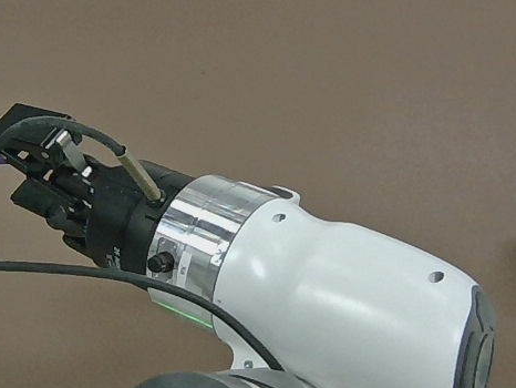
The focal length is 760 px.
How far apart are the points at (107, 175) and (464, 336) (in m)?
0.225
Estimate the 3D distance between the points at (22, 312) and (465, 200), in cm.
52.9
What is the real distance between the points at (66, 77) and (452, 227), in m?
0.488
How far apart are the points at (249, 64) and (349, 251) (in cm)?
56.7
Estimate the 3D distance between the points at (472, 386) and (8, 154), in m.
0.310
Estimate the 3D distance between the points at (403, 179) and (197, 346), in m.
0.310
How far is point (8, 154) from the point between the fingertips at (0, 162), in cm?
6.6
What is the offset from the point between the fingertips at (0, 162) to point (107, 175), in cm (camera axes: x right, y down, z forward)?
9.0, 1.4, -9.2
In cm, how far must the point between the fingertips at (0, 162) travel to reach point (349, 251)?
28.6
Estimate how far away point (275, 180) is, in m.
0.891
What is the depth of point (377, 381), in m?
0.362
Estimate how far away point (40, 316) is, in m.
0.861
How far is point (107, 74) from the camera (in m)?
0.908
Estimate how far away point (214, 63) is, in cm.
91.0
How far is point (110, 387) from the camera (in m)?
0.852
